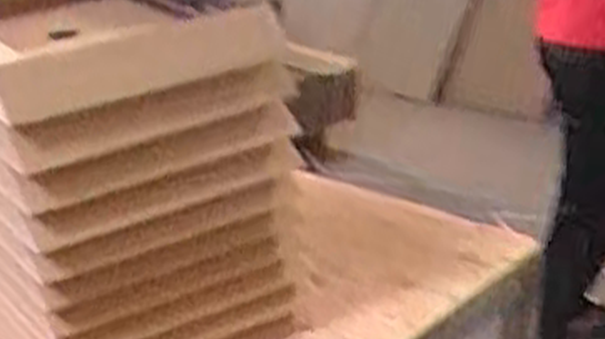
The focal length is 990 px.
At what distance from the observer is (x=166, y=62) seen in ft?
3.47

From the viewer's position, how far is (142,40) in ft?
3.58

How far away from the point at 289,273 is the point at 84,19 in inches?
11.73

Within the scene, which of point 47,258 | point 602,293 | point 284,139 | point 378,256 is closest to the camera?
point 47,258

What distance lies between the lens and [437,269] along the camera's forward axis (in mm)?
987

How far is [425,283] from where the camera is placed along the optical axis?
979 millimetres

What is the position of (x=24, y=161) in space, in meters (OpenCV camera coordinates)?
(-0.201, -0.006, 0.707)

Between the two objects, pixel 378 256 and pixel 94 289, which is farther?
pixel 378 256

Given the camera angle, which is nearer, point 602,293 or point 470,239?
point 470,239

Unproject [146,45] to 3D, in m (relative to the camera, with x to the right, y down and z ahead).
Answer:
(-0.171, -0.136, 1.085)

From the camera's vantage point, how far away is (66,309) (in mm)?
738

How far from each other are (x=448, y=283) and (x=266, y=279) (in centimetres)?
18.4

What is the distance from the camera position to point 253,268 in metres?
0.85

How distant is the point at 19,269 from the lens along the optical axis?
75.9 centimetres

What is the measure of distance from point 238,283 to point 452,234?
0.33 m

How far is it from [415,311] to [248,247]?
0.18 meters

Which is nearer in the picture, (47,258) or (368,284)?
(47,258)

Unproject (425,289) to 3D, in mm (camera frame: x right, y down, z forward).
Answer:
(119, 117, 968)

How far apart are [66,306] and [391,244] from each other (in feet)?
1.33

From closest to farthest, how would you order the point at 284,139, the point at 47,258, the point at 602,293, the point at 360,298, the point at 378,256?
the point at 47,258 → the point at 284,139 → the point at 360,298 → the point at 378,256 → the point at 602,293

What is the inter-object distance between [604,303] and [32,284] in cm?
185.0

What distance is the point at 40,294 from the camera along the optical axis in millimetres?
745

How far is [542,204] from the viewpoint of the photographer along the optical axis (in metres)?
2.58
